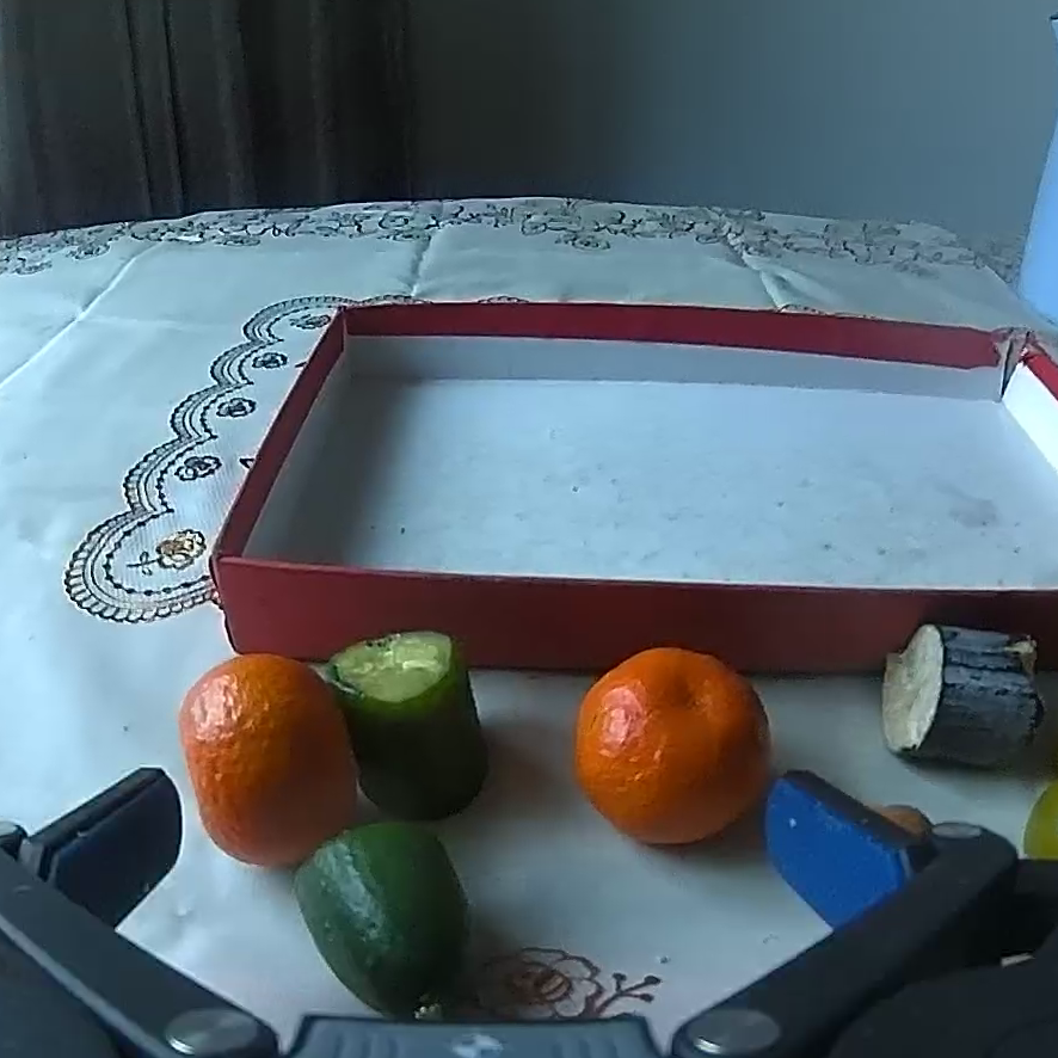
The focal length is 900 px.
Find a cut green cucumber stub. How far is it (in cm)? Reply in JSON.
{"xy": [404, 689], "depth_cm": 19.1}
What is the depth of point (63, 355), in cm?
43.1
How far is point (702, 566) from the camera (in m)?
0.274
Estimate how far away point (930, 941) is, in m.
0.068
